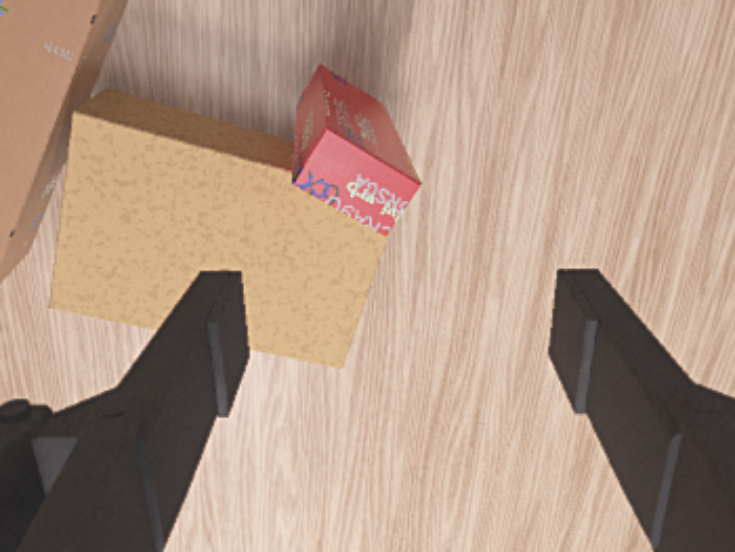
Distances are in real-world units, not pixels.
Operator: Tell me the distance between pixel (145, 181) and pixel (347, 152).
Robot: 132 millimetres
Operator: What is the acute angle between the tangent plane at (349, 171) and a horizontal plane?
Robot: 0°
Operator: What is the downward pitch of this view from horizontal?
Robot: 63°
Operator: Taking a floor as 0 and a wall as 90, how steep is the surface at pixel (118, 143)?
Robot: 0°
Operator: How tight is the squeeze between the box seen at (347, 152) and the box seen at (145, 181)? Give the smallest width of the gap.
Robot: 11 millimetres
